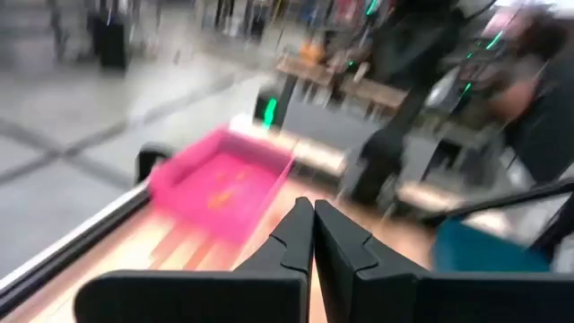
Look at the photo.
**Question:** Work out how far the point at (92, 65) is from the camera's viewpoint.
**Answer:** Somewhere near 315.9 centimeters.

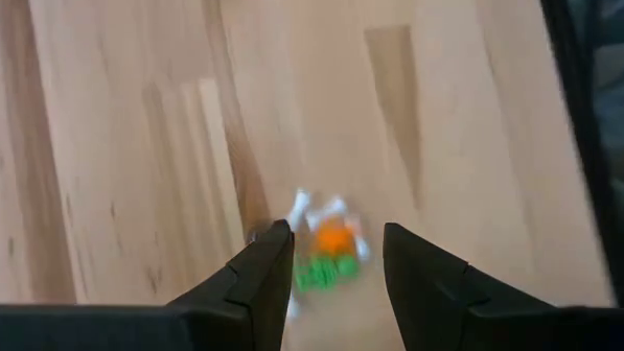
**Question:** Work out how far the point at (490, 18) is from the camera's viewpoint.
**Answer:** Somewhere near 22.9 centimeters.

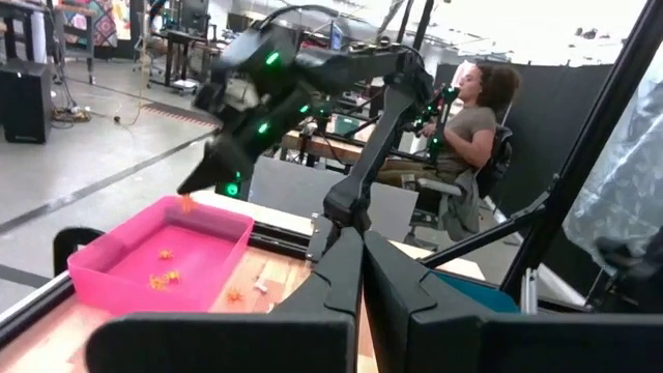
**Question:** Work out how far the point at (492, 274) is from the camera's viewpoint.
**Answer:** Somewhere near 243.5 centimeters.

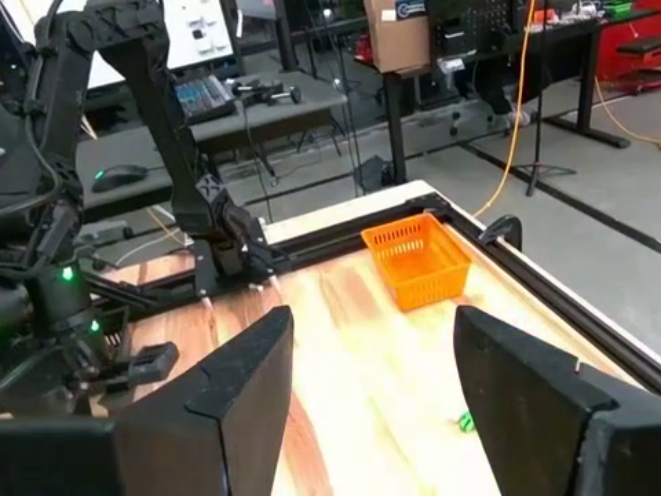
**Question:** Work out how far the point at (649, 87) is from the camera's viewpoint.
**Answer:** Somewhere near 347.9 centimeters.

